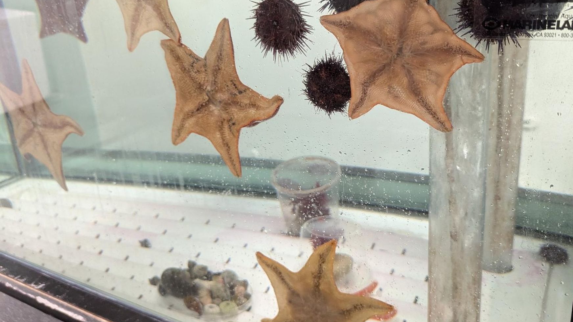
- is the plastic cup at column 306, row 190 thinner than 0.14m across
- Yep.
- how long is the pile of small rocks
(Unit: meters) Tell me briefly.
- About 0.139m, I think.
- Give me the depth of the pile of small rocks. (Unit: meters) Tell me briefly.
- Somewhere near 0.795m.
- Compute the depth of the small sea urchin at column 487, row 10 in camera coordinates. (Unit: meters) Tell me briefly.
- 0.498m.
